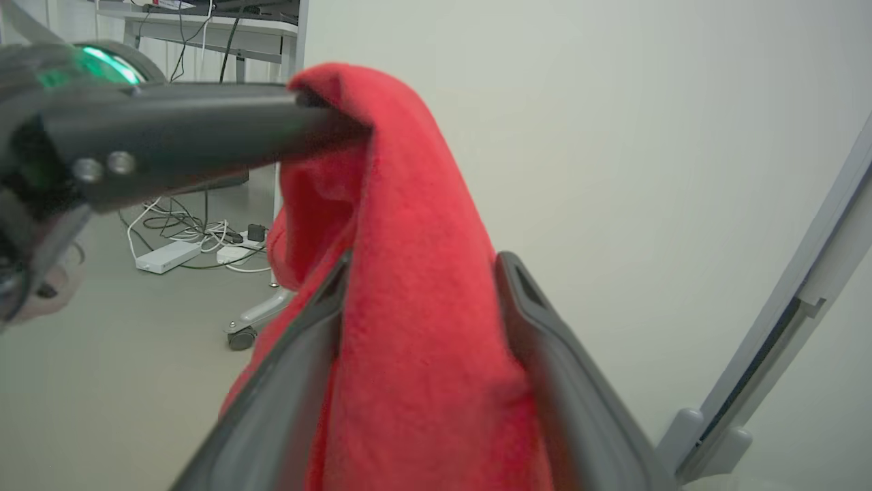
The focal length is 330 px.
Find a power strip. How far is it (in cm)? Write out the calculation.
Pixel: (167, 257)
Opposite edges: (140, 269), (201, 242)
Size in the image = √((201 - 140)² + (269 - 242)²) = 67 px
Physical size ≈ 21.0 cm
Distance = focal length · physical size / size in the image = 330 · 21.0 / 67 = 103.4 cm
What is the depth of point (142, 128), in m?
0.062
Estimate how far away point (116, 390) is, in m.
0.645
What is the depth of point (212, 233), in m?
1.293
